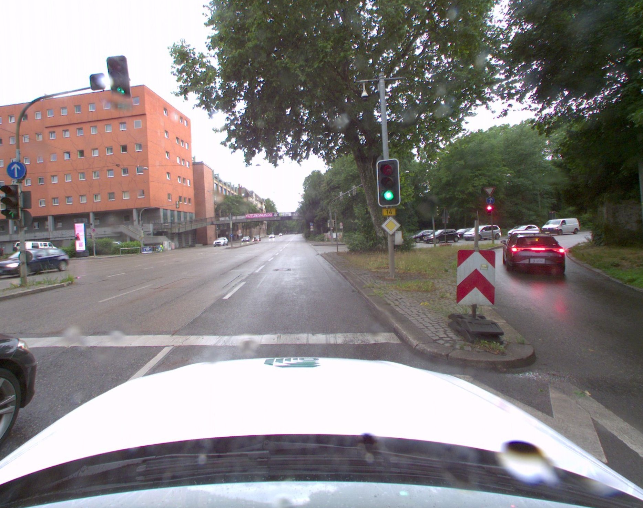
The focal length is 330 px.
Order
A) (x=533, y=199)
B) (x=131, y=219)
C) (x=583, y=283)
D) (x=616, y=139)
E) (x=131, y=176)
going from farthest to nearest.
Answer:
(x=533, y=199), (x=131, y=219), (x=131, y=176), (x=616, y=139), (x=583, y=283)

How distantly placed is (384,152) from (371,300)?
16.3 ft

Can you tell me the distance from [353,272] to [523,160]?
206 feet

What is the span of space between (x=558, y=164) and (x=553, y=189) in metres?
3.01

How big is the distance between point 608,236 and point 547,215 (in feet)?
155

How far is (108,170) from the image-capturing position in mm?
53341

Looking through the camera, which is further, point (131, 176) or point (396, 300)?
point (131, 176)

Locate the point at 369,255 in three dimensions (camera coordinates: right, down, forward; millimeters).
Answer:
(2428, 69, 18337)

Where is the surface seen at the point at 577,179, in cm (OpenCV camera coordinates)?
(1663, -494, 2364)

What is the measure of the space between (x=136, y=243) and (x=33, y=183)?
2900cm

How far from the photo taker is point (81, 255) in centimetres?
3828

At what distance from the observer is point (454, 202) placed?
5958 cm

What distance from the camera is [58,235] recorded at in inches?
2130

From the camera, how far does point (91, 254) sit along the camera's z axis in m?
41.6

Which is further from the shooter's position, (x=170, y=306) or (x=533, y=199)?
(x=533, y=199)

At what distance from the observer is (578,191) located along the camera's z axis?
73.7 ft

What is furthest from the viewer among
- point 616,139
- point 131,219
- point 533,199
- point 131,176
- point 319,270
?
point 533,199

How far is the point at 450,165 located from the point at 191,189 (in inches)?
2001

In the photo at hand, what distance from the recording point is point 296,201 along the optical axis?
7330cm

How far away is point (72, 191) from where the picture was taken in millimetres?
53641

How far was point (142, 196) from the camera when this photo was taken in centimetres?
5311

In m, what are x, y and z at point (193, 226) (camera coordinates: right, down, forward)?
(-25.00, -5.15, 61.89)

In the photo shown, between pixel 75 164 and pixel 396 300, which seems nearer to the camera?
pixel 396 300
